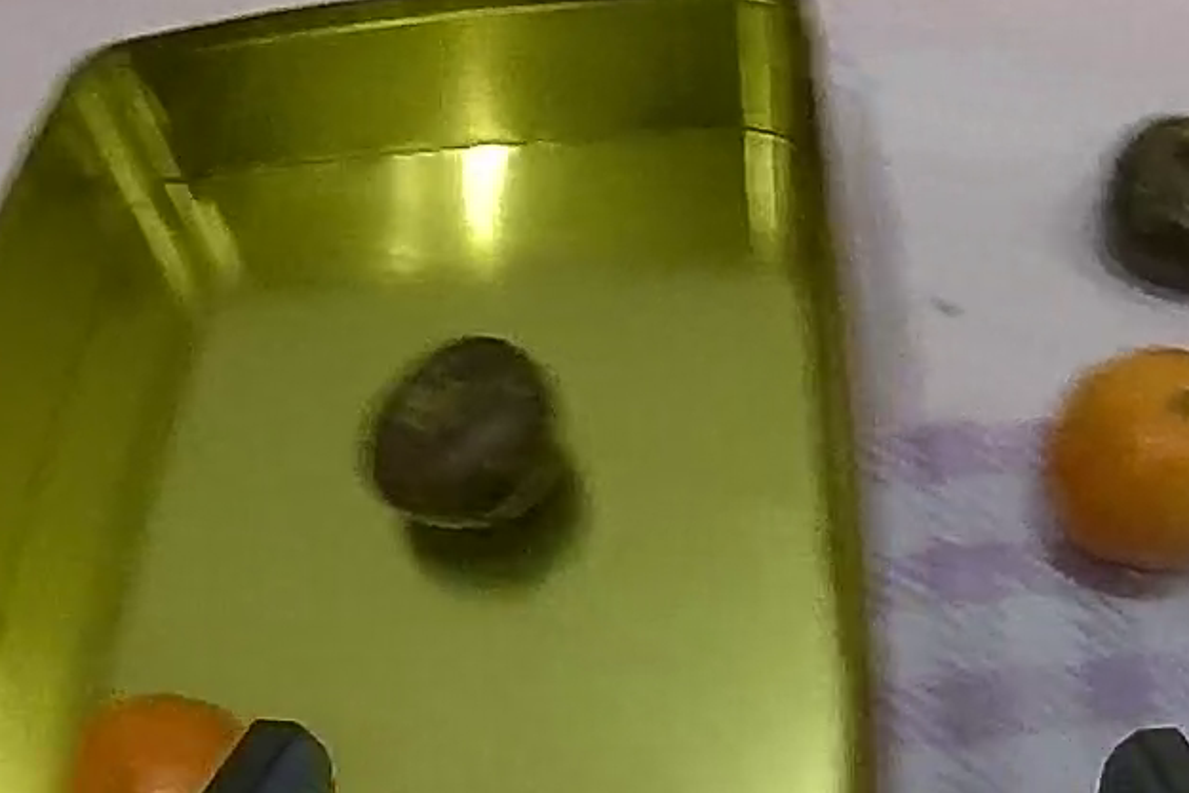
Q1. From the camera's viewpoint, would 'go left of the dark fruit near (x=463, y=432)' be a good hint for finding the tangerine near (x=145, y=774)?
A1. yes

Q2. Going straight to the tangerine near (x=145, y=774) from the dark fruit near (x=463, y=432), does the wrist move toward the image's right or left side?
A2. left

